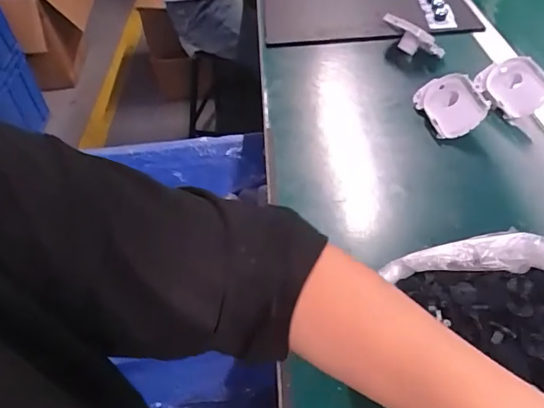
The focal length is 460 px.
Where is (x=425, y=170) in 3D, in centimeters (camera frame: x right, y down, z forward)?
(17.5, -3.8, 52.2)

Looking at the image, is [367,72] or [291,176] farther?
[367,72]

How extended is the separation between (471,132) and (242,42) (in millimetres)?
946

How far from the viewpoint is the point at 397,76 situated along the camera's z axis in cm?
67.3

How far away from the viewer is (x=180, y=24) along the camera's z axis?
125.1cm

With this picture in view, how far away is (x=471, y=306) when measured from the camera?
0.35m

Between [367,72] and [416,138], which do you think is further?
[367,72]

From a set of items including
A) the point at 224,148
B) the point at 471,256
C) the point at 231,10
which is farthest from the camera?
the point at 231,10

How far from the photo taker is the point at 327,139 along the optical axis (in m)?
0.58

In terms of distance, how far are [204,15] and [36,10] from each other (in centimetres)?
82.2

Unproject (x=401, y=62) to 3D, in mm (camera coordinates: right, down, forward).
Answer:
(197, -215, 699)

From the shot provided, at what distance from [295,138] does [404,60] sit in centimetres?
24.5

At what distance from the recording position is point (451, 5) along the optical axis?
0.75 meters

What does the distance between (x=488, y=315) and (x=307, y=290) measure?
15.4cm

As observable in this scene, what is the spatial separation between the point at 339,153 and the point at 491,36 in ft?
1.29

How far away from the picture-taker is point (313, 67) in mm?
720

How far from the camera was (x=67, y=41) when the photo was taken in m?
1.72

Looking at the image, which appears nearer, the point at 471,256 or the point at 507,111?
the point at 471,256

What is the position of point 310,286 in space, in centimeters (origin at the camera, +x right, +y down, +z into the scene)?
(2.5, 5.2, 29.2)

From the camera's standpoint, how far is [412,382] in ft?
0.82

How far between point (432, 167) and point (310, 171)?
0.14 m

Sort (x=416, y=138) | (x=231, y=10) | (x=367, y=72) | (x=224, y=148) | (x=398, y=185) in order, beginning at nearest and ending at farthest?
(x=398, y=185) < (x=416, y=138) < (x=367, y=72) < (x=224, y=148) < (x=231, y=10)

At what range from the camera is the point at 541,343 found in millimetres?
327
